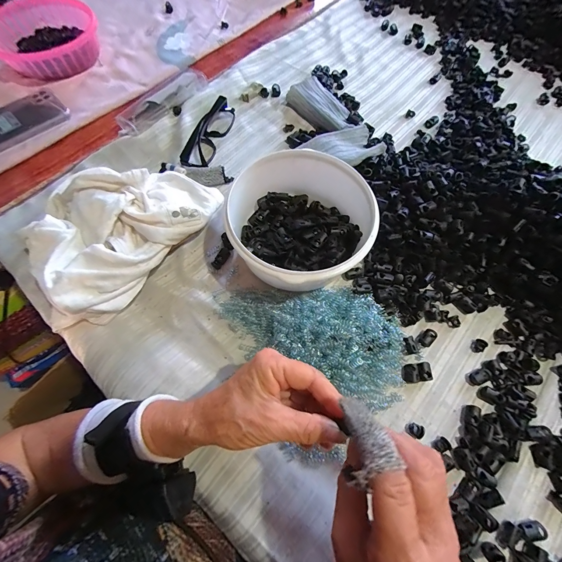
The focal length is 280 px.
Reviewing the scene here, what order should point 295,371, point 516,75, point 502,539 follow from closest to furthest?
1. point 295,371
2. point 502,539
3. point 516,75

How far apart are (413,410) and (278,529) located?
17.1cm

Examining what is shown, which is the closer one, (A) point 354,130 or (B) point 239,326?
(B) point 239,326

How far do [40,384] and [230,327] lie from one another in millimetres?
539

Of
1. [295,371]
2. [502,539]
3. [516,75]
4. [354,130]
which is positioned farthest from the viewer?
[516,75]

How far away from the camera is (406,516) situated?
14.4 cm

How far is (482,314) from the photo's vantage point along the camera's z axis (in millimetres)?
333

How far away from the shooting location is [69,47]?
457 mm

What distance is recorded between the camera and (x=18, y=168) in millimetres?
414

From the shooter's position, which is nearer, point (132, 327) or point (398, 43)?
point (132, 327)

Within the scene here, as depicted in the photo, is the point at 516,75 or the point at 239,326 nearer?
the point at 239,326

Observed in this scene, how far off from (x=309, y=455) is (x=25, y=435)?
0.849 feet

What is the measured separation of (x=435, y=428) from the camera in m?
0.287

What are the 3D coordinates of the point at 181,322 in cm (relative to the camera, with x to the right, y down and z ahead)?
(-11.5, 4.8, 32.2)

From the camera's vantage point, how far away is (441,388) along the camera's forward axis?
302mm

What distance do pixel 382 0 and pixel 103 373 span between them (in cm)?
85.1

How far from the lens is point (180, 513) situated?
0.739 feet

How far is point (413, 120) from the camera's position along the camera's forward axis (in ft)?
1.501

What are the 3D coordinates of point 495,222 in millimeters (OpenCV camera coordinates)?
(257, -70, 333)

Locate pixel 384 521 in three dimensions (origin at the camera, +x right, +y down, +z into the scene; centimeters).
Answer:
(5.3, 12.4, 14.3)

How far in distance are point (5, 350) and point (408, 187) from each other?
2.724ft

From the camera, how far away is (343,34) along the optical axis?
54.7 cm

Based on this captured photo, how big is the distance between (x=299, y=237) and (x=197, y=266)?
133 mm
